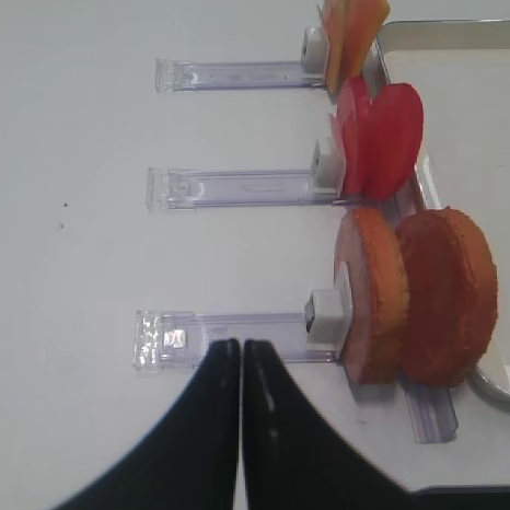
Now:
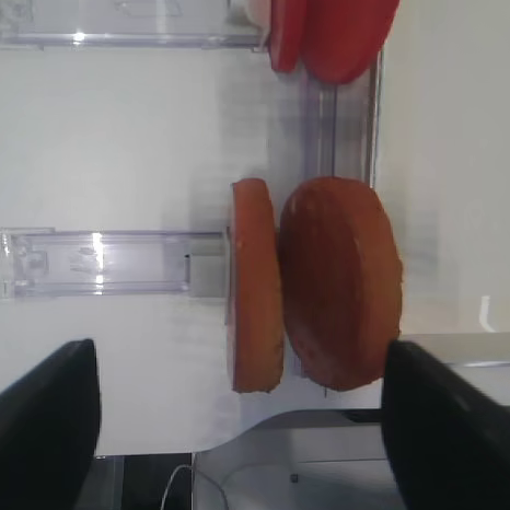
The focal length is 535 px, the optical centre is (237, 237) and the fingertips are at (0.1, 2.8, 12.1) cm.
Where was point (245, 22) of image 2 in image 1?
[326, 186]
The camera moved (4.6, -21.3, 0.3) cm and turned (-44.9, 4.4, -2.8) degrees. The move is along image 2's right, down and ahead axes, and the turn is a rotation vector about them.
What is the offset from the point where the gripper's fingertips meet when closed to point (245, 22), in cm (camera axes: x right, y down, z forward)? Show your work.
Match in image 1: (326, 186)
Lens distortion: small
Corrected for the turn = (326, 186) rotated by (44.9, -4.4, 2.8) degrees = (337, -395)
Disparity in y = -395 - 22 = -417 px
Pixels from centre = -395 - 237 = -632 px
Depth = (focal length · move down - pixels from centre · move ahead) / disparity = (535 · (-21.3) - (-632) · 0.3) / (-417) = (-11395.5 - (-189.6)) / (-417) = -11205.9 / (-417) = 26.9 cm
Right of the camera = (x - centre x) · depth / focal length = (245 - 237) · 26.9 / 535 = 0.4 cm
Down from the camera = (y - centre y) · depth / focal length = (22 - 237) · 26.9 / 535 = -10.8 cm
From the fingertips = (right, down, depth) - fingertips = (0.4, -10.8, 26.9) - (0.1, 2.8, 12.1) = (0.3, -13.6, 14.8) cm
If I closed now, would that point be between the fingertips? no
